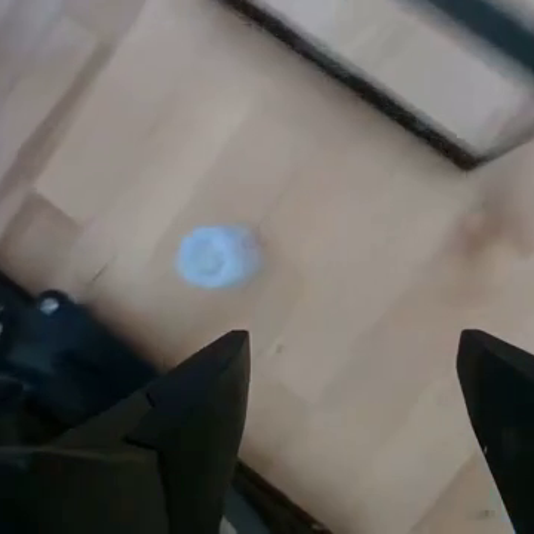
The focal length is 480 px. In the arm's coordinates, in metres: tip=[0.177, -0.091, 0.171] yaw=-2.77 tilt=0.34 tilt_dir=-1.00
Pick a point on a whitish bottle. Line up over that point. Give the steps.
Whitish bottle: at (214, 257)
Going straight down, the gripper lands at: (343, 299)
Error right in the picture ~ -0.065 m
Error up in the picture ~ 0.025 m
Picture right, in the arm's axes = (cos(yaw), sin(yaw)) = (cos(-2.77), sin(-2.77)) = (-0.932, -0.363)
Picture up, in the arm's axes = (-sin(yaw), cos(yaw)) = (0.363, -0.932)
Move = error right * picture right + error up * picture up = -0.065 * (-0.932, -0.363) + 0.025 * (0.363, -0.932) = (0.070, 0.000) m
Target = tip + move = (0.177, -0.091) + (0.070, 0.000) = (0.247, -0.091) m
Length of the move = sqrt(0.070**2 + 0.000**2) = 0.070 m
Already lined up (within 0.02 m)? 0.070 >= 0.02, so no
